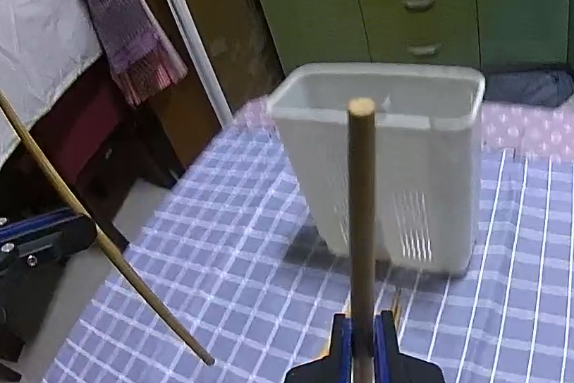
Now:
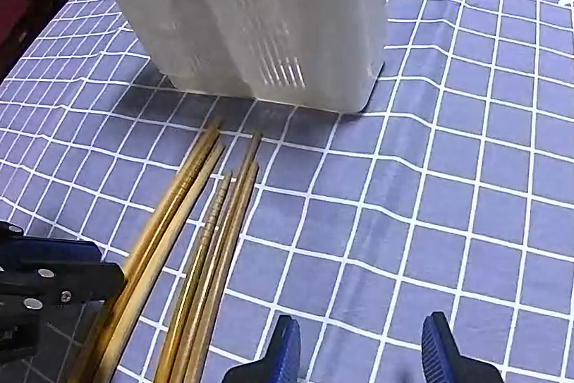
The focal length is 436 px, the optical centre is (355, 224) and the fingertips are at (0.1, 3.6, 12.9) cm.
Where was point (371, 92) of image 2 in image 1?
[470, 257]
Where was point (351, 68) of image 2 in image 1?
[463, 248]
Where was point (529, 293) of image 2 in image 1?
out of view
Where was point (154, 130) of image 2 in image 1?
[318, 278]
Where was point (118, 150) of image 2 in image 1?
[290, 290]
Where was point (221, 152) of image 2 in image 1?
[375, 300]
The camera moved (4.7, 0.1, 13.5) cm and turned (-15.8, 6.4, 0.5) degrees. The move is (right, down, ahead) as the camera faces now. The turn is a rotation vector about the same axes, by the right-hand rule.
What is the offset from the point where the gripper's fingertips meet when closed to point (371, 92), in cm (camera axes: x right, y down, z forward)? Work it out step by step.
Match in image 1: (470, 257)
Lens distortion: small
With the camera's turn undone = (470, 257) rotated by (15.8, -6.4, -0.5) degrees = (420, 135)
Parallax in x = 420 − 371 = 49 px
Pixels from centre = 420 − 355 = 65 px
Depth = (focal length × move right − pixels from centre × move ahead) / parallax = (436 × 4.7 − 65 × 13.5) / 49 = (2049.2 − 877.5) / 49 = 1171.7 / 49 = 23.9 cm
Right of the camera ≈ 0.9 cm
Down from the camera ≈ -7.5 cm
Offset = (right, down, depth) − fingertips = (0.9, -7.5, 23.9) − (0.1, 3.6, 12.9) = (0.8, -11.1, 11.0) cm
Between the fingers? no
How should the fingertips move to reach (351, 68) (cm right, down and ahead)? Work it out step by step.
Match in image 1: (463, 248)
Lens distortion: small
With the camera's turn undone = (463, 248) rotated by (15.8, -6.4, -0.5) degrees = (414, 126)
Parallax in x = 414 − 351 = 63 px
Pixels from centre = 414 − 355 = 59 px
Depth = (focal length × move right − pixels from centre × move ahead) / parallax = (436 × 4.7 − 59 × 13.5) / 63 = (2049.2 − 796.5) / 63 = 1252.7 / 63 = 19.9 cm
Right of the camera ≈ -0.2 cm
Down from the camera ≈ -7.4 cm
Offset = (right, down, depth) − fingertips = (-0.2, -7.4, 19.9) − (0.1, 3.6, 12.9) = (-0.3, -11.0, 7.0) cm
Between the fingers? no
